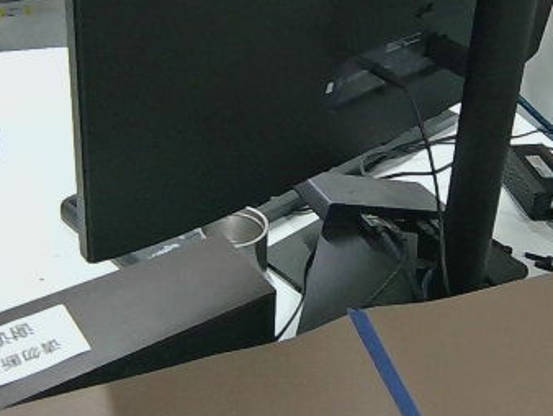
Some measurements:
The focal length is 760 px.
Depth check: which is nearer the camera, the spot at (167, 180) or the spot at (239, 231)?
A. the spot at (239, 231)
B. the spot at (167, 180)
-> B.
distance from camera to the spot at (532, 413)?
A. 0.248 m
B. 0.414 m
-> B.
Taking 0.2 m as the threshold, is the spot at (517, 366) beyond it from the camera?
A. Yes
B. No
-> A.
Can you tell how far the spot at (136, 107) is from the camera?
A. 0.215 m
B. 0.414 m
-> B.
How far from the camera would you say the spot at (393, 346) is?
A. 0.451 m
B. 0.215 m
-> A.
